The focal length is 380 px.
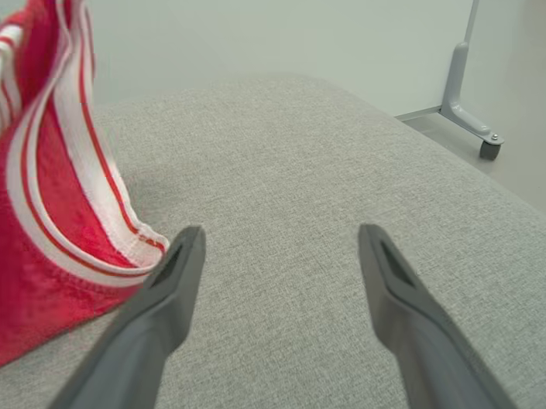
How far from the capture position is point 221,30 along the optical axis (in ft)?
2.435

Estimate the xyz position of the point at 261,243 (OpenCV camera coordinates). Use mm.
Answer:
(-8, 26, 248)

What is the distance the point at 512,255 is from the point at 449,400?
225 mm

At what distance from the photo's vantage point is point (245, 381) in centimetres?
18.3

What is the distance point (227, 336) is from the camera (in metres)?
0.199

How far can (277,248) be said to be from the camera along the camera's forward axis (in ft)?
0.802

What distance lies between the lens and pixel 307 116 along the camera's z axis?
0.396 m

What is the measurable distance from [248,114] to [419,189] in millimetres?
191

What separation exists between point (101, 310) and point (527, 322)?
9.26 inches

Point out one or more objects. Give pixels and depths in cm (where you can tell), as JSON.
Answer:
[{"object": "garment", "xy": [36, 238]}, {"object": "caster", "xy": [490, 151], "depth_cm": 98.7}]

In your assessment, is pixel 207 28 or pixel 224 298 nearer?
pixel 224 298

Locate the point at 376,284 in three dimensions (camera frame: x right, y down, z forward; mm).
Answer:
(24, 19, 88)

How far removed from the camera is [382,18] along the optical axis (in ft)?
2.820

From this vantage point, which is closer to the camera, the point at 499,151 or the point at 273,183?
the point at 273,183

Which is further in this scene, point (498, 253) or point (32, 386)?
point (498, 253)

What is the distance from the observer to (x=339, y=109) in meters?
0.416

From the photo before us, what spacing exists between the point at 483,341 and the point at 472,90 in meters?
1.373

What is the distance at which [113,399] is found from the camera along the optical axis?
0.198 ft
